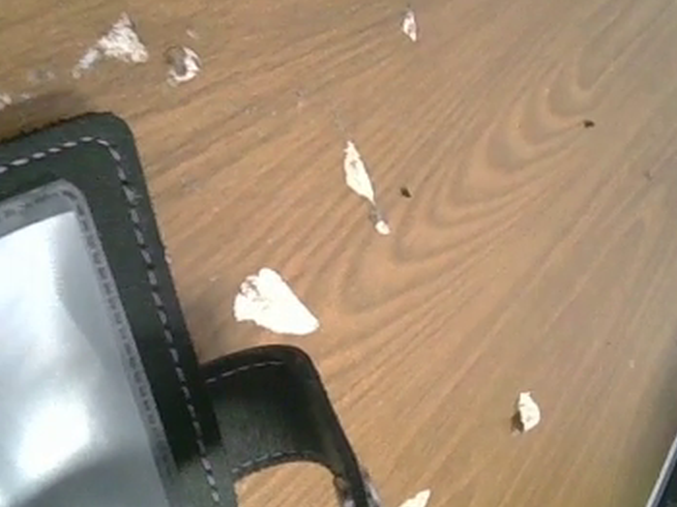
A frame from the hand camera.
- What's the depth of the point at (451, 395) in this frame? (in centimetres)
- About 18.8 cm.
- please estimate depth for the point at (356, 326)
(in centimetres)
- About 15.4 cm.
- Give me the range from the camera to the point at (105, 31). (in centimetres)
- Close to 10.2 cm.
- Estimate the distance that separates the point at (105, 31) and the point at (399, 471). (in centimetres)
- 11.3 cm or so.
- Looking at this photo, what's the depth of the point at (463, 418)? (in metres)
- It's roughly 0.194 m from the lens.
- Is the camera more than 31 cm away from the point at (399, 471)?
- No
